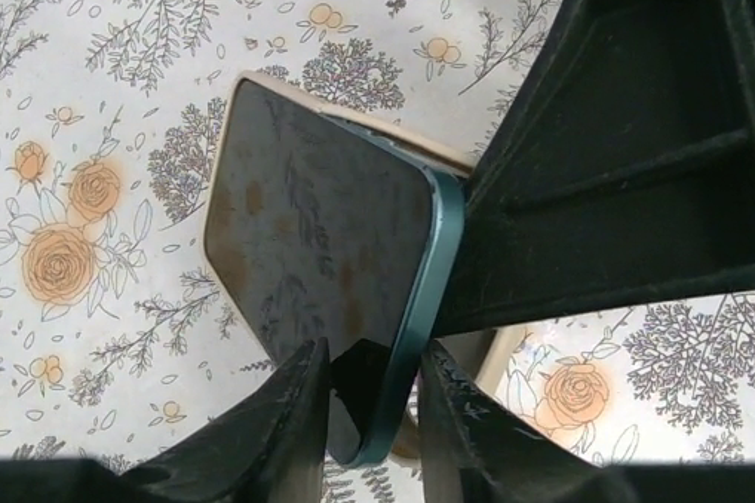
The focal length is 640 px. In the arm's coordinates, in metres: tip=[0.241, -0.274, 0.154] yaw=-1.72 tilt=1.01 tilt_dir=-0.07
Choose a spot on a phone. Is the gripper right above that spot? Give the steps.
Phone: pixel (334, 209)
Going straight down, the gripper lands at: (373, 352)
Error right in the picture ≈ -0.009 m
Error up in the picture ≈ 0.035 m
Picture right, in the arm's axes = (cos(yaw), sin(yaw)) = (cos(-1.72), sin(-1.72)) = (-0.149, -0.989)
Picture up, in the arm's axes = (-sin(yaw), cos(yaw)) = (0.989, -0.149)
Move = error right × picture right + error up × picture up = -0.009 × (-0.149, -0.989) + 0.035 × (0.989, -0.149) = (0.036, 0.004) m
Target = tip + move = (0.241, -0.274) + (0.036, 0.004) = (0.277, -0.270) m
Length of the move = √(0.036² + 0.004²) = 0.036 m
Lined up (within 0.02 m)? 0.036 ≥ 0.02, so no
